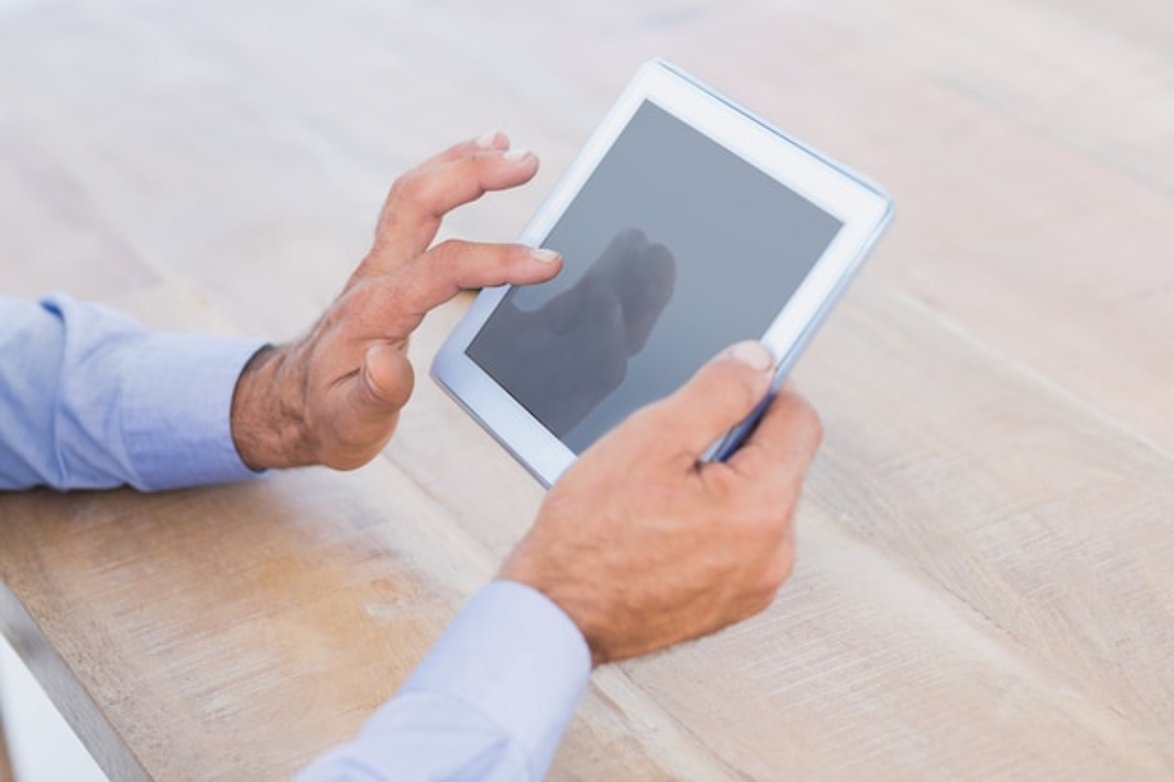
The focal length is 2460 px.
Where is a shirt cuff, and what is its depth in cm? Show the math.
Position in the image: (184, 409)
Edge pixels: (173, 488), (194, 336)
Size in the image = √((194 − 173)² + (488 − 336)²) = 153 px
Real size ≈ 8.0 cm
Distance from the camera = focal length × real size ÷ size in the image = 2460 × 8.0 ÷ 153 = 128.6 cm
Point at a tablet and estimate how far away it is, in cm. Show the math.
Position in the image: (661, 270)
Edge pixels: (473, 413), (811, 150)
Size in the image = √((811 − 473)² + (413 − 150)²) = 428 px
Real size ≈ 20.0 cm
Distance from the camera = focal length × real size ÷ size in the image = 2460 × 20.0 ÷ 428 = 115.0 cm
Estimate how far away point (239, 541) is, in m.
1.24
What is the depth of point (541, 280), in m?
1.19
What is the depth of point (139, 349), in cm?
130.0
